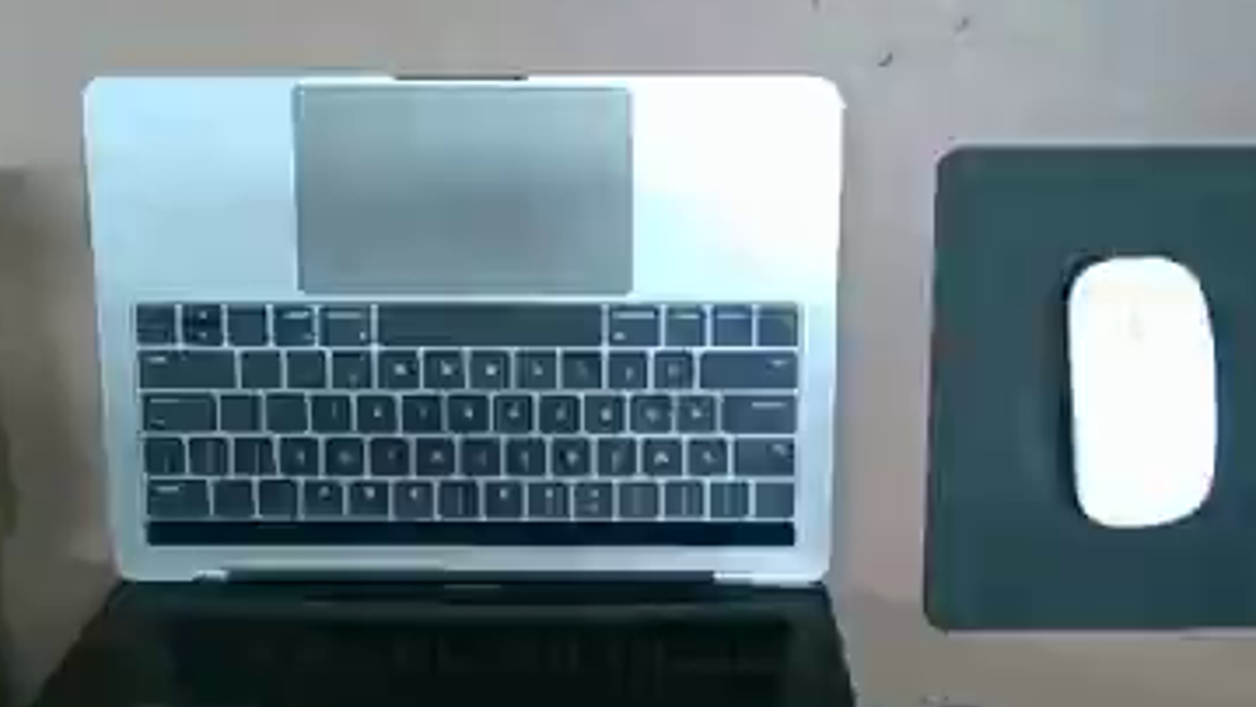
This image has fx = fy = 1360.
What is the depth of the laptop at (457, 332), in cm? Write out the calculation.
Real size ≈ 30.5 cm
Opposite edges: (99, 332), (834, 332)
Apparent size = 834 - 99 = 735 px
Depth = focal length · real size / apparent size = 1360 · 30.5 / 735 = 56.4 cm
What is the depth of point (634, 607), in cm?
56.7
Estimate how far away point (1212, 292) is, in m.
0.56
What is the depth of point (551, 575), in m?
0.58
